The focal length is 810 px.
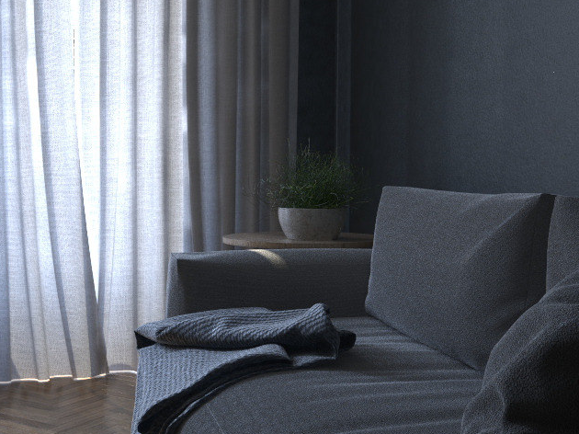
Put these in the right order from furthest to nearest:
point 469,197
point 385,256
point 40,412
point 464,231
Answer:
point 40,412 → point 385,256 → point 469,197 → point 464,231

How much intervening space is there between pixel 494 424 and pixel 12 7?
2856 mm

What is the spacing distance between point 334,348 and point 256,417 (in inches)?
12.2

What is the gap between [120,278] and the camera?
343cm

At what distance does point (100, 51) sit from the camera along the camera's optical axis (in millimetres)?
3318

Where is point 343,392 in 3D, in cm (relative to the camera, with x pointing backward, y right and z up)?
(-152, 10, -33)

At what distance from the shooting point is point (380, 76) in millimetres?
3241

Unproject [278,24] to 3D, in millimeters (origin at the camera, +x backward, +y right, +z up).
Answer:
(-3495, -45, 829)

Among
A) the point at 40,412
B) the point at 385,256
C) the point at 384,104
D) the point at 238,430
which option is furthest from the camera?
the point at 384,104

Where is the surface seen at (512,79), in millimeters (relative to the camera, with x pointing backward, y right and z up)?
(-2244, 619, 382)

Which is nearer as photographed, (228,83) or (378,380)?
(378,380)

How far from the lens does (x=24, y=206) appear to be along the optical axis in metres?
3.23

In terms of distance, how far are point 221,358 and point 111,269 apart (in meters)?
1.65

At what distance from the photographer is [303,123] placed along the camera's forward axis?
376 centimetres

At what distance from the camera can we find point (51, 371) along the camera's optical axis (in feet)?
11.0

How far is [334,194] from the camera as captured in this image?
2.81 m

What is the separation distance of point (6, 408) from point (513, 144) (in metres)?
1.94

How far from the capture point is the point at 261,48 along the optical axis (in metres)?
3.53

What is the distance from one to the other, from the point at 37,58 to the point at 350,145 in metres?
1.36

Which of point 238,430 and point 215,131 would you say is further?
point 215,131

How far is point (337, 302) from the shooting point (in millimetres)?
2372

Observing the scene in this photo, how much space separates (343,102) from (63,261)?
1412 millimetres

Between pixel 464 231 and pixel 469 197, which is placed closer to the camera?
pixel 464 231
